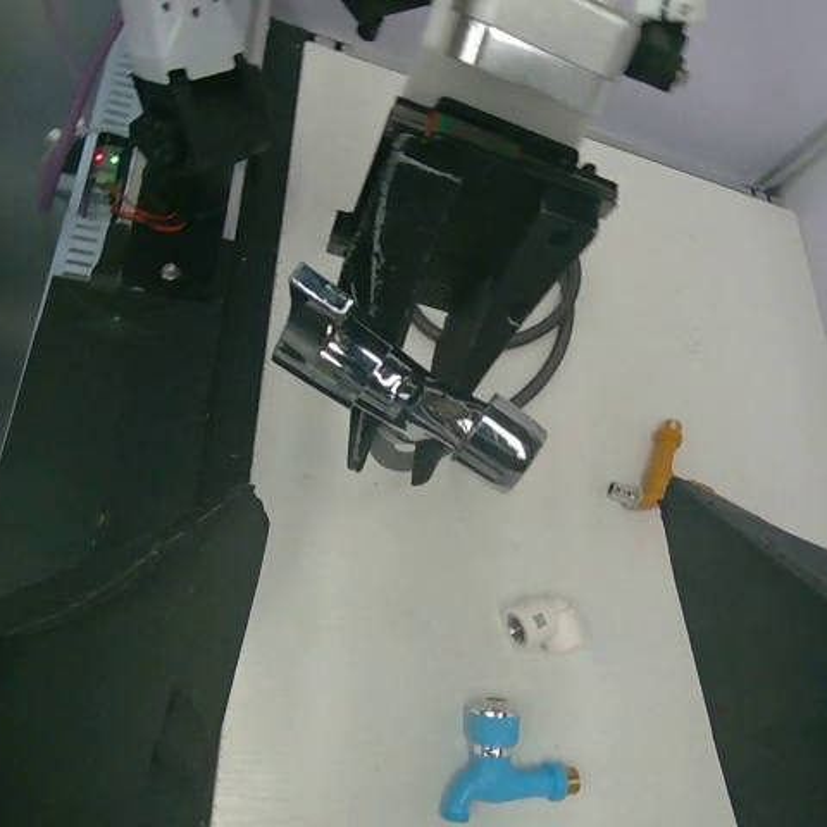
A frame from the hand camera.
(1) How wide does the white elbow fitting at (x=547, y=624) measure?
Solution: About 4.5 cm.
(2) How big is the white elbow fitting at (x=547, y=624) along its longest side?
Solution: About 6.4 cm.
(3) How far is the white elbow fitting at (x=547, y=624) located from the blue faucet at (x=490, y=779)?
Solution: About 12.0 cm.
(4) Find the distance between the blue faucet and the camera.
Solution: About 48.8 cm.
